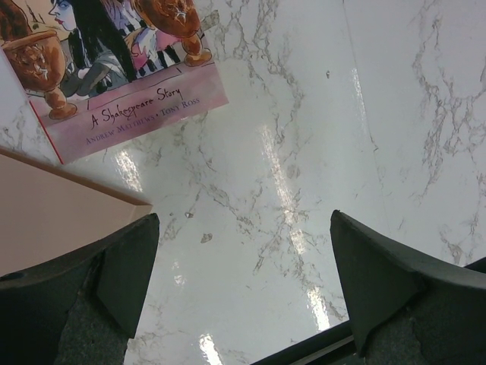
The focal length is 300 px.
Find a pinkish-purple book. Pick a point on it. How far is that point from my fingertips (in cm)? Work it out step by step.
Where the fingertips would meet: at (244, 221), depth ≈ 14.9 cm
Pinkish-purple book: at (110, 71), depth ≈ 20.2 cm
Ahead = object depth − fingertip depth = 20.2 − 14.9 = 5.3 cm
Right of the fingertips ≈ -9.2 cm
Down from the fingertips ≈ -9.5 cm
Total distance = √(ahead² + right² + down²) = √(5.3² + (-9.2)² + (-9.5)²) = 14.2 cm
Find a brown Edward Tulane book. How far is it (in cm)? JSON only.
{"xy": [55, 212], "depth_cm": 20.8}
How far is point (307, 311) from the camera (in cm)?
28.9
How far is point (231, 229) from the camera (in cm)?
25.5
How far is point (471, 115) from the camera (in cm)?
28.6
